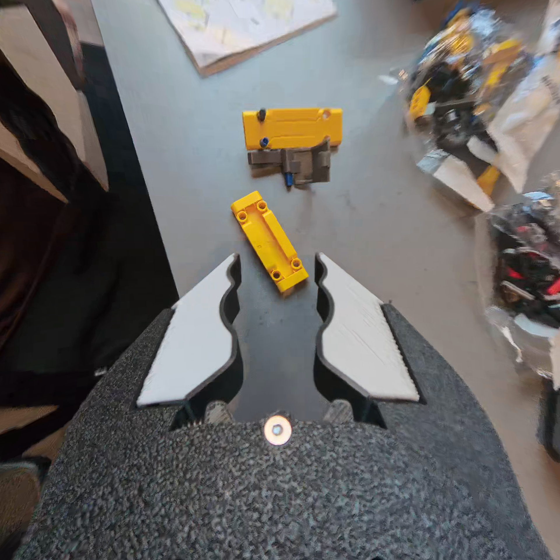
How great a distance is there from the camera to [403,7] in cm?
20.0

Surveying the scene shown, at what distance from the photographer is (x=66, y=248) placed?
0.24m

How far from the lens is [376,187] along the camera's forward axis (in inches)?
7.12

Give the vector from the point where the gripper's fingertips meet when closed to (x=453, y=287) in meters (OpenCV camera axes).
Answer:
(0.128, 0.020, 0.021)

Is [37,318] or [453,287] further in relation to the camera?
[37,318]

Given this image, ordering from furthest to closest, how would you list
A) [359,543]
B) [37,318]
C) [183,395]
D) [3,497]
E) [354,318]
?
[37,318]
[3,497]
[354,318]
[183,395]
[359,543]

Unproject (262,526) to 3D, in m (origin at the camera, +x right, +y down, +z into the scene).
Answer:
(-0.003, 0.041, 0.039)

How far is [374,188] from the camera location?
0.593ft

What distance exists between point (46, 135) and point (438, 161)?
0.30 m

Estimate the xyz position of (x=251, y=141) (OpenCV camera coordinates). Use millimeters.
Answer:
(-20, -97, 164)

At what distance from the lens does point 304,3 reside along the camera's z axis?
0.643 feet

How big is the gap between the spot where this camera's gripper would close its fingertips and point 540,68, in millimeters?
226

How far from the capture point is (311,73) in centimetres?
19.0

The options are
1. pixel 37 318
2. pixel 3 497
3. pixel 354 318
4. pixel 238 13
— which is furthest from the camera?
pixel 37 318

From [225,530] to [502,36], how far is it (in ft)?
0.99

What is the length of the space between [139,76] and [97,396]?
234mm

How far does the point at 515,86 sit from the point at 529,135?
3.6cm

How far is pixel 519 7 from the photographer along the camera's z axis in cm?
20.3

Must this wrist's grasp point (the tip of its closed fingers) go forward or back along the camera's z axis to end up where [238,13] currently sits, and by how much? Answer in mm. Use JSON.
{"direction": "forward", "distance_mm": 39}

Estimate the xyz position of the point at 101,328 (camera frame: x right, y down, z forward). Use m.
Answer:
(-0.181, 0.049, 0.238)

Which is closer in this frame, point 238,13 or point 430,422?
point 430,422

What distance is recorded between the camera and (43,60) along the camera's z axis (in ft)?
0.48

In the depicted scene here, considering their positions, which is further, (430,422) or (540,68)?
(540,68)

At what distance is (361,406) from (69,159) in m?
0.28

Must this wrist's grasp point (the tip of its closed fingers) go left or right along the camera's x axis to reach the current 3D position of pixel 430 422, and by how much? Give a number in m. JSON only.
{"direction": "right", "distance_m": 0.037}

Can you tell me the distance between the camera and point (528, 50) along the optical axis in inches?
6.56

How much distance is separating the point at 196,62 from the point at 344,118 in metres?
0.12
